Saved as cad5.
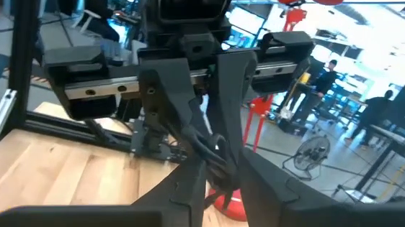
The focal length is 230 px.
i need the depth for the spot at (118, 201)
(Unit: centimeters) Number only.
52.4
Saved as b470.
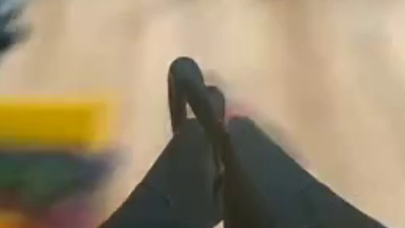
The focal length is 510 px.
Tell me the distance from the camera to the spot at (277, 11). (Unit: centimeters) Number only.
59.9
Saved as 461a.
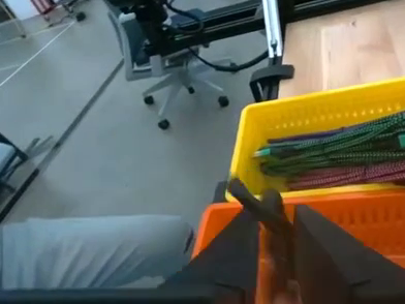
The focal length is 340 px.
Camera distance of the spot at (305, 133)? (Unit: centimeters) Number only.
29.6
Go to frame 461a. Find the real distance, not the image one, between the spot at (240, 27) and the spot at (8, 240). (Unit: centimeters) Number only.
60.3
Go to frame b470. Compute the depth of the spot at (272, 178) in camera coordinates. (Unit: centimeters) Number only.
7.9
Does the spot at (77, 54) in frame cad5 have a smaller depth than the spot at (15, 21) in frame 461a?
Yes
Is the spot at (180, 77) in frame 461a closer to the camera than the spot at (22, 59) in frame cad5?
No
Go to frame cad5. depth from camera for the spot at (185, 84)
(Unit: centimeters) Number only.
14.5
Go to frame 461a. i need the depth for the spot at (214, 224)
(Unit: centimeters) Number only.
23.3
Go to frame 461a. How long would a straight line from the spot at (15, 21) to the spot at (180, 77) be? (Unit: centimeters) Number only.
482.7
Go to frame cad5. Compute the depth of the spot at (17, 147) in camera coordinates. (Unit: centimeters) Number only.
54.8
